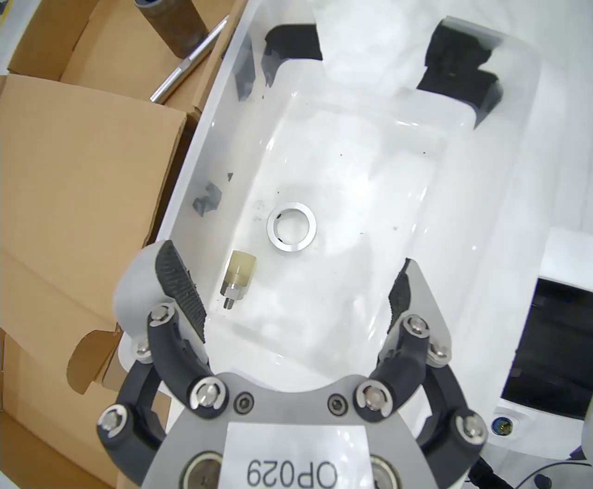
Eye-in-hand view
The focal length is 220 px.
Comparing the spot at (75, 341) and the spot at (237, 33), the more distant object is the spot at (75, 341).
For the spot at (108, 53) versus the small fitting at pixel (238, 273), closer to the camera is the small fitting at pixel (238, 273).
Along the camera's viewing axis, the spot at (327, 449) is 2 in out.
